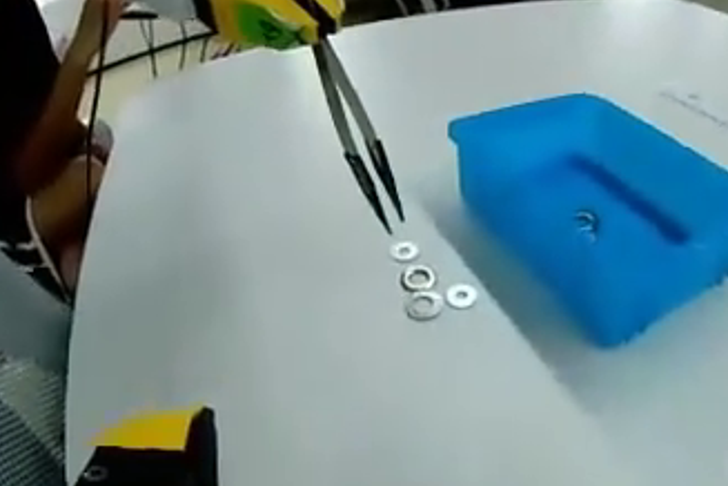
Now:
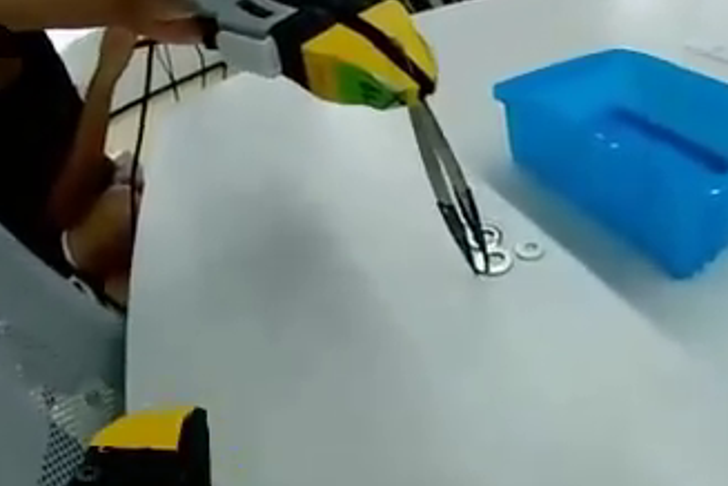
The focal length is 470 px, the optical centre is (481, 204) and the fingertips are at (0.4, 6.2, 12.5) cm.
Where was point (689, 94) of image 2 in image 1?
[649, 152]
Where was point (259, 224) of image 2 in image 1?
[208, 225]
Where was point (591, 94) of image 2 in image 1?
[549, 140]
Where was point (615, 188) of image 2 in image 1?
[556, 244]
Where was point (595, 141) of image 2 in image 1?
[545, 191]
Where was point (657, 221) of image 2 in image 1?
[592, 286]
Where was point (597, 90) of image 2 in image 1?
[556, 136]
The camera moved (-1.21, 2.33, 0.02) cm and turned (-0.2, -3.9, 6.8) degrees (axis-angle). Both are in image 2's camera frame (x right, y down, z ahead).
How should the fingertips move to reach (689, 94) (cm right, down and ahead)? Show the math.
Match in image 1: (649, 152)
Lens distortion: too large to triangulate
Depth by eye ≈ 29.0 cm
Right of the camera ≈ 14.0 cm
Down from the camera ≈ -7.4 cm
From the fingertips = (right, down, depth) − fingertips = (14.0, -7.4, 29.0) − (0.4, 6.2, 12.5) = (13.6, -13.6, 16.5) cm
Would closing now pinch that exact spot? no
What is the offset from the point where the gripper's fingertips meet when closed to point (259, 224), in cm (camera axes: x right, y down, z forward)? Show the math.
Match in image 1: (208, 225)
Lens distortion: too large to triangulate
Depth by eye ≈ 29.6 cm
Right of the camera ≈ -15.2 cm
Down from the camera ≈ 1.3 cm
From the fingertips = (right, down, depth) − fingertips = (-15.2, 1.3, 29.6) − (0.4, 6.2, 12.5) = (-15.6, -4.9, 17.1) cm
Would closing now pinch that exact spot? no
